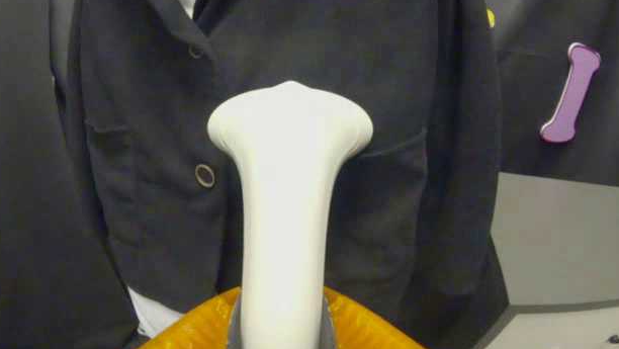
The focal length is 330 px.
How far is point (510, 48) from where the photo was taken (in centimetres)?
55.4

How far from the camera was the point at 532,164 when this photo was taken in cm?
66.1

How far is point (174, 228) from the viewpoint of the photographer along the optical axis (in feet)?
0.998

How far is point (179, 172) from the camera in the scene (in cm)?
28.0

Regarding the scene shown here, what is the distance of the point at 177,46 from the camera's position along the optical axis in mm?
235

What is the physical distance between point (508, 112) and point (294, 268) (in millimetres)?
706

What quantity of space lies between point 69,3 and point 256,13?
839mm

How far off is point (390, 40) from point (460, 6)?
0.080 meters

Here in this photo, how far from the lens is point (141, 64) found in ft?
0.818

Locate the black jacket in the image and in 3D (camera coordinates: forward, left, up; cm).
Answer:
(276,46), at (23.6, 2.4, 11.5)

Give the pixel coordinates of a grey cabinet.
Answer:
(589,268)

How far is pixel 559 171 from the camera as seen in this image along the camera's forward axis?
2.140 ft

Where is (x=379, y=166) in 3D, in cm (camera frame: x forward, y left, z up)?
(24.3, -5.3, 0.7)

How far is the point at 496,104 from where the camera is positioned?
8.95 inches

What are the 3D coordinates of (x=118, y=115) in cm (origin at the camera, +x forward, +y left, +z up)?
(27.4, 18.5, 6.4)

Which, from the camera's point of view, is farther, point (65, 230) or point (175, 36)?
point (65, 230)

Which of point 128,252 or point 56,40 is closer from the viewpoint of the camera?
point 128,252

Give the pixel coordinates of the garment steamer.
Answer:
(286, 197)

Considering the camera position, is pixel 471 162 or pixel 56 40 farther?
pixel 56 40

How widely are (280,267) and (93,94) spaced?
0.971ft
